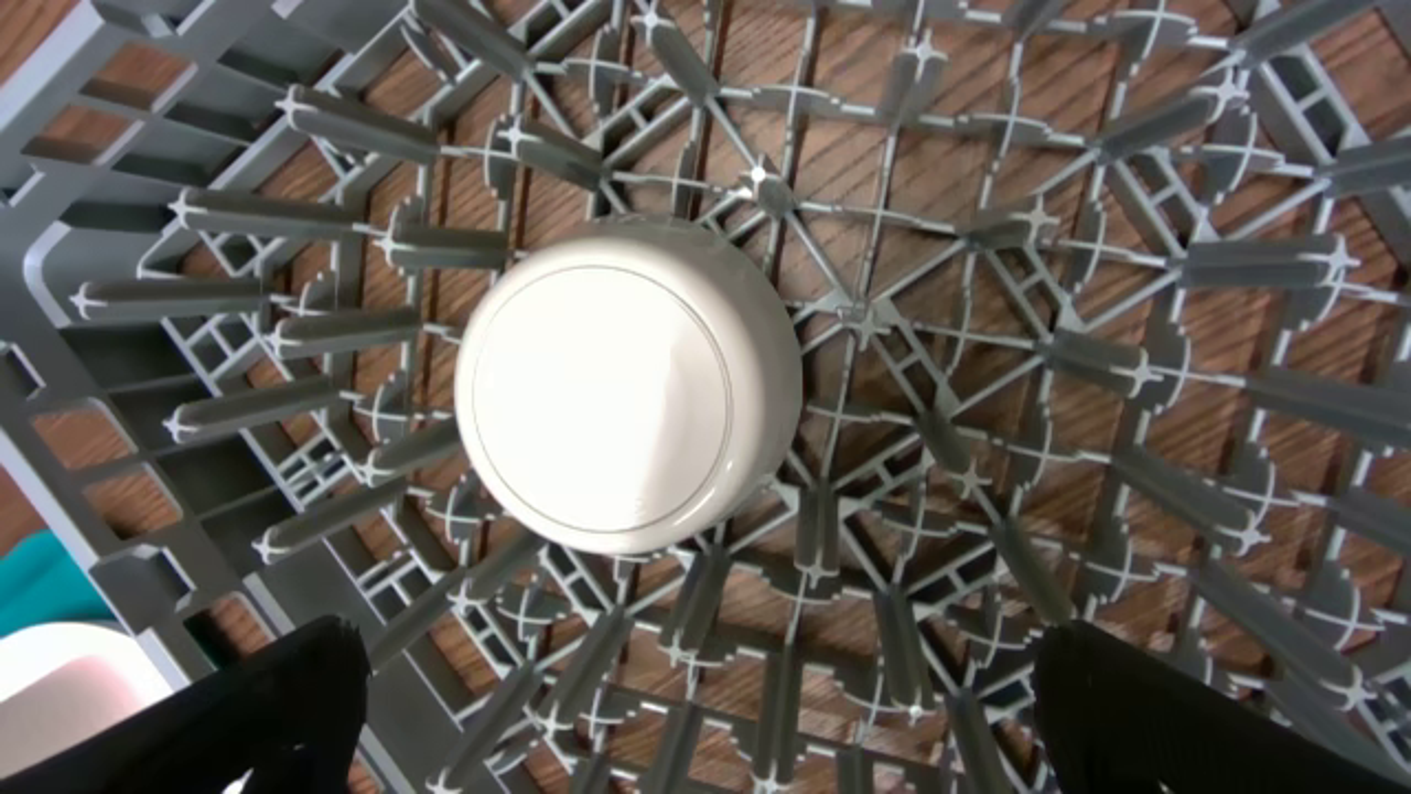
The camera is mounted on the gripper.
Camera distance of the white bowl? 21.6 centimetres.
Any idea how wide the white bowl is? 11.6 centimetres.
